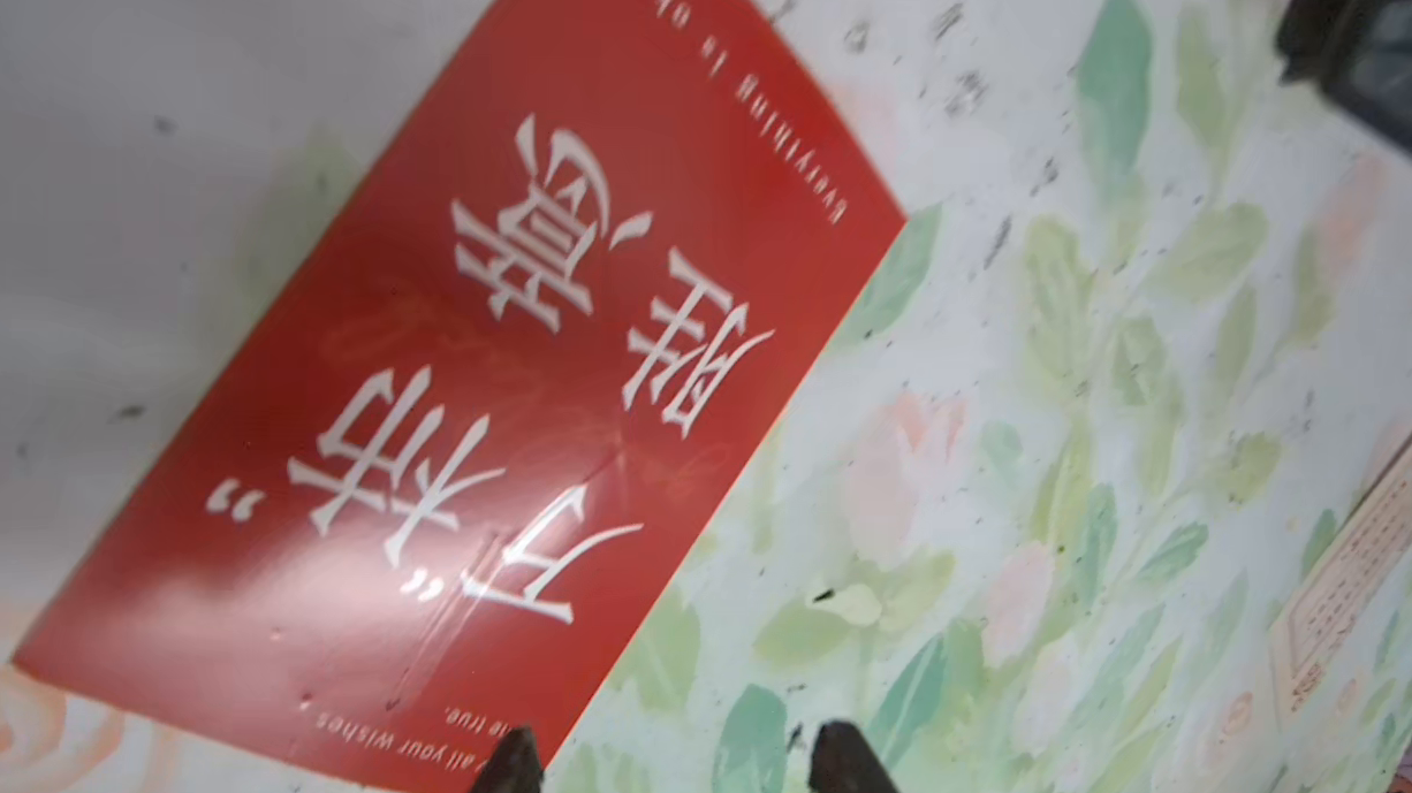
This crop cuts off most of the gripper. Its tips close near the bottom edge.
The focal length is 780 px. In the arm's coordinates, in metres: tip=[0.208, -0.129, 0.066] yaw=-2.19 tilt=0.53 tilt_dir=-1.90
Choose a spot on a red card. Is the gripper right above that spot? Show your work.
Red card: at (378, 572)
Spot straight below the gripper: (537, 537)
Offset right in the picture ≈ -0.027 m
Offset up in the picture ≈ 0.002 m
Picture right, in the arm's axes = (cos(yaw), sin(yaw)) = (cos(-2.19), sin(-2.19)) = (-0.580, -0.814)
Picture up, in the arm's axes = (-sin(yaw), cos(yaw)) = (0.814, -0.580)
Move = offset right · picture right + offset up · picture up = -0.027 · (-0.580, -0.814) + 0.002 · (0.814, -0.580) = (0.017, 0.021) m
New position = tip + move = (0.208, -0.129) + (0.017, 0.021) = (0.225, -0.108) m
Length of the move = √(0.017² + 0.021²) = 0.027 m
Lined up (within 0.02 m)? 0.027 ≥ 0.02, so no
